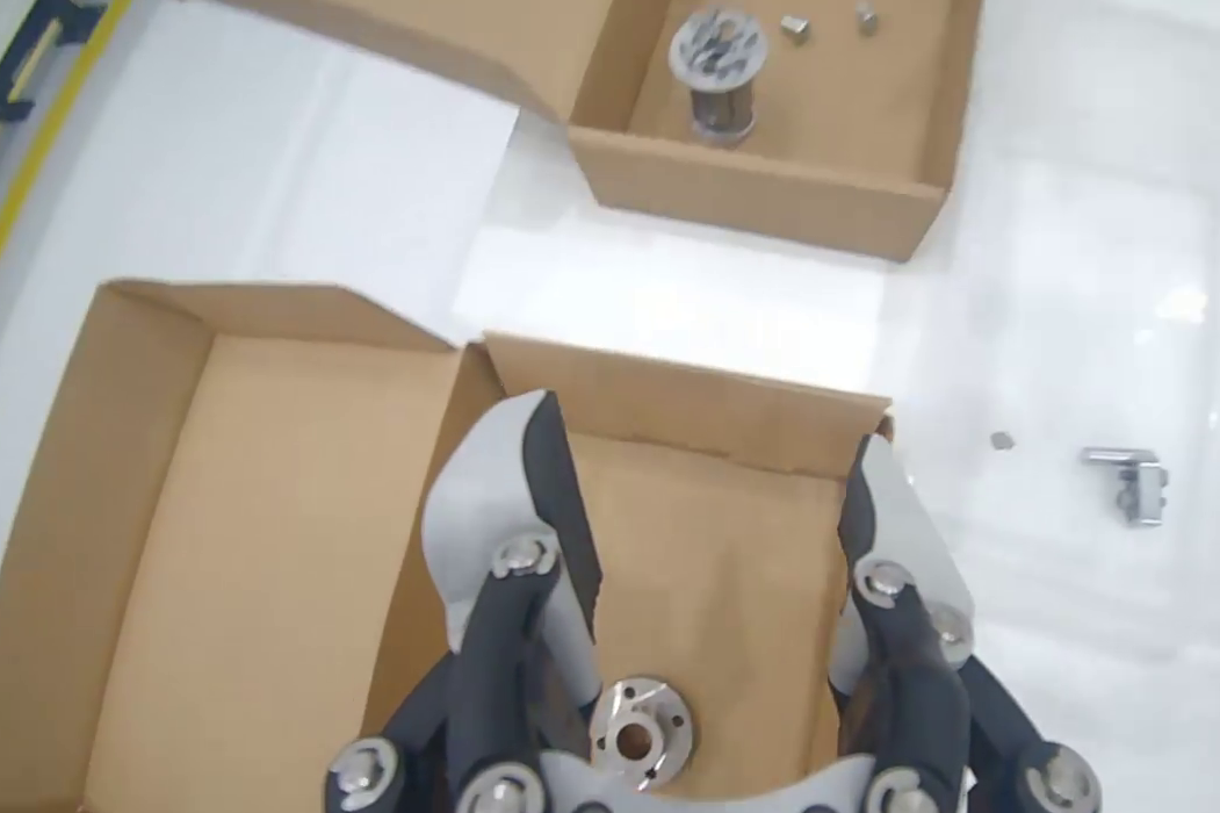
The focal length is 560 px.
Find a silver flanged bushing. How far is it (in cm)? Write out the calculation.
Pixel: (716, 51)
Edges: (669, 65), (751, 81)
Size in the image = √((751 − 669)² + (81 − 65)²) = 84 px
Real size ≈ 4.8 cm
Distance = focal length × real size / size in the image = 560 × 4.8 / 84 = 32.0 cm
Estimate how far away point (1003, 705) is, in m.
0.081
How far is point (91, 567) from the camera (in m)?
0.295
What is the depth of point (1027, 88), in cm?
35.6
